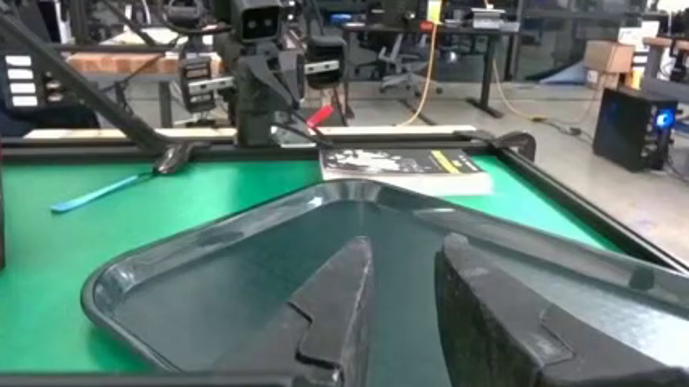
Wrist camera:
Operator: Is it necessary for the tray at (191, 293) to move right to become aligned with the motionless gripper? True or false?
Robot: true
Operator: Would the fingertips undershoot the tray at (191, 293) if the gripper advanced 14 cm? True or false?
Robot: true
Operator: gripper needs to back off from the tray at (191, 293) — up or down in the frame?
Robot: up
